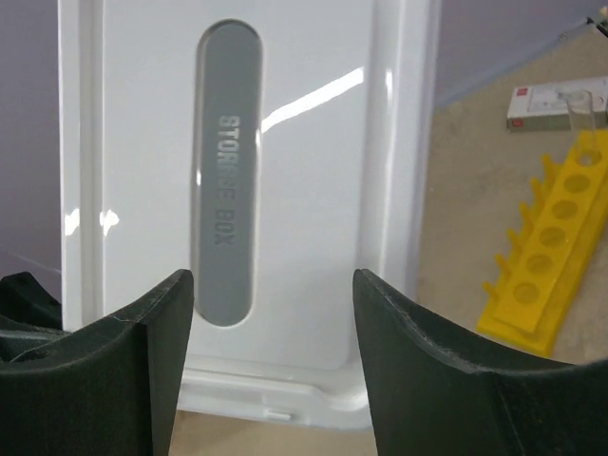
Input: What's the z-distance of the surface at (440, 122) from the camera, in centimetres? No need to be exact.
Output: Approx. 68 cm
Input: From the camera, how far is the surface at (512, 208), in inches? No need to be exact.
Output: Approx. 22 in
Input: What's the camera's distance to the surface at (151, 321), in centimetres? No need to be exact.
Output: Approx. 9 cm
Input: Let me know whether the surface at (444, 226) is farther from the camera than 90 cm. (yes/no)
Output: No
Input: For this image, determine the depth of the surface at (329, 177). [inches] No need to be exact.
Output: Approx. 8 in
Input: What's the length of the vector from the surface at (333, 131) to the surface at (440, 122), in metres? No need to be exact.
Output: Approx. 0.55 m
